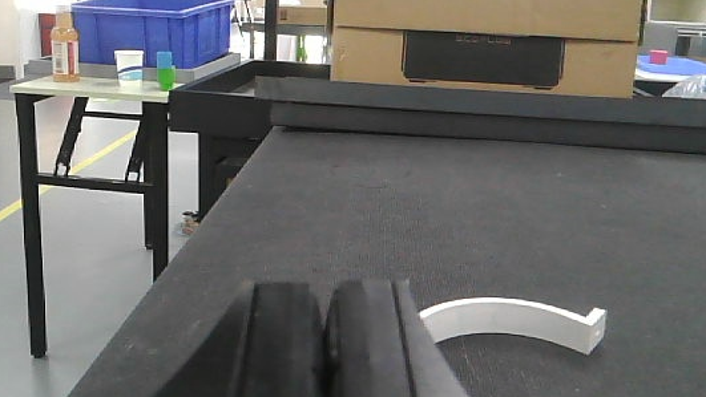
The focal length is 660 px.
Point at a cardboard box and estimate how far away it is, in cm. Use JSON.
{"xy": [487, 23], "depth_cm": 106.6}
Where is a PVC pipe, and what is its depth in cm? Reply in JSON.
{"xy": [513, 319], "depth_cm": 47.0}
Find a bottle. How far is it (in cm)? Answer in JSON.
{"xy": [65, 47], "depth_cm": 177.8}
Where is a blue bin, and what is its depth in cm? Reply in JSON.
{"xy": [152, 28], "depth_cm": 185.9}
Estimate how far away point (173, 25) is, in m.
1.845
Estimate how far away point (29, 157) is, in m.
1.822
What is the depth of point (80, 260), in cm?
265.4
